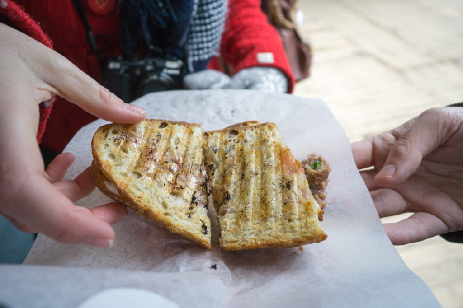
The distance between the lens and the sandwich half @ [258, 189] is 11.3 inches.
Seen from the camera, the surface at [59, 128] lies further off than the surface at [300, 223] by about 4.4 inches.
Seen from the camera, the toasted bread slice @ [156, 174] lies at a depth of 11.3 inches.
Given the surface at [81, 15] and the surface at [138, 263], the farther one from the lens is the surface at [81, 15].
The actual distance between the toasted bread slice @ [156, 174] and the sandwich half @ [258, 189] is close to 2.9 inches.
